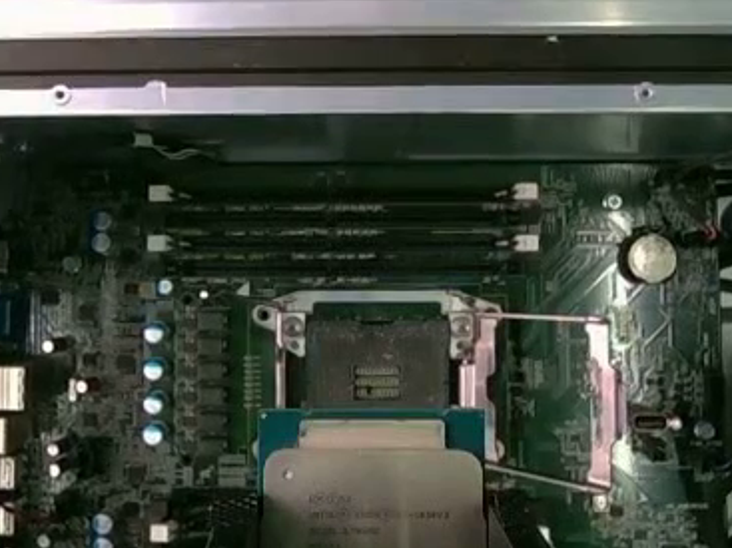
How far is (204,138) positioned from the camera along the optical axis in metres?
0.29

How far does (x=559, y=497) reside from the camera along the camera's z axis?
0.34 metres

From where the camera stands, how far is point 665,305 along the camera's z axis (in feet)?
1.10

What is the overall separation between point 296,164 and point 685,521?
0.22 m

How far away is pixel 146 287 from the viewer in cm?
32.9

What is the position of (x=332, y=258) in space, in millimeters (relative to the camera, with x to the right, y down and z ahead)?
(-14, -7, 330)

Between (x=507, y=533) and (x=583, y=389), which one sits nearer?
(x=507, y=533)

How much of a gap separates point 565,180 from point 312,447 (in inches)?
8.46

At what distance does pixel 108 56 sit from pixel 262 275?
0.16 meters

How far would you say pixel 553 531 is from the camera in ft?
1.10

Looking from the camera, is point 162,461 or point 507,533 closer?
point 507,533

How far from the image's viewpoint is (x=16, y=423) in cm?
31.0

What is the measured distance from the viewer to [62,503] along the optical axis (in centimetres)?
32.3

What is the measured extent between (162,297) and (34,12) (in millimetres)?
144

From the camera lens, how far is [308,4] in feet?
1.14

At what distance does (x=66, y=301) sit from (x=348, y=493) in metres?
0.21

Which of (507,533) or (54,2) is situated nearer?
(507,533)

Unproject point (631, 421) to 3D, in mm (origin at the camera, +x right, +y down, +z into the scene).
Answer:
(108, 60, 332)

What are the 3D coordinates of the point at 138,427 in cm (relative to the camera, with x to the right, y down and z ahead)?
(-9.5, 6.4, 32.9)

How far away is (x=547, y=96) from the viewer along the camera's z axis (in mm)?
184
